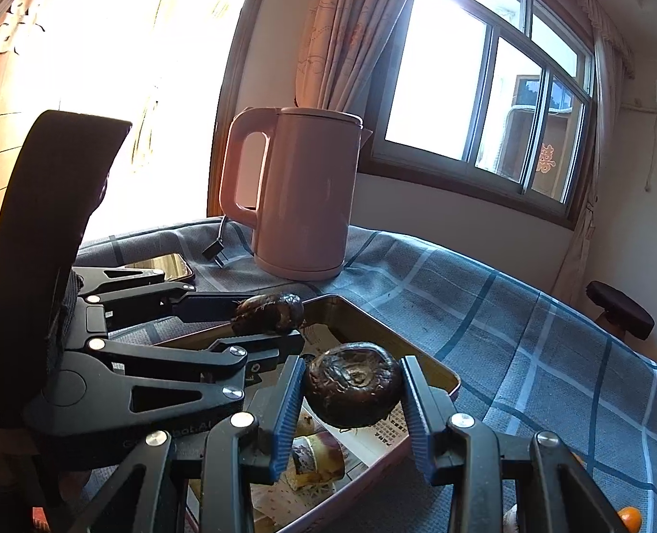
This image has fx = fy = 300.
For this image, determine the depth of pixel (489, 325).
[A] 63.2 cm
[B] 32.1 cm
B
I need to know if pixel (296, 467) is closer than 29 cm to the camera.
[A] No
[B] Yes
B
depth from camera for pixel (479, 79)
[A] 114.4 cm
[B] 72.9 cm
A
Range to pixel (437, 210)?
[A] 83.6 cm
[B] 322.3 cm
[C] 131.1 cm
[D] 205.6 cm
C
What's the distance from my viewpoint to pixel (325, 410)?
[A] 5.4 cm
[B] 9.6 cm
B
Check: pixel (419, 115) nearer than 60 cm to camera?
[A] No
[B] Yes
A
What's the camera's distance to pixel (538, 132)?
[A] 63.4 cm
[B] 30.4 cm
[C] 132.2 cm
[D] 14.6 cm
C
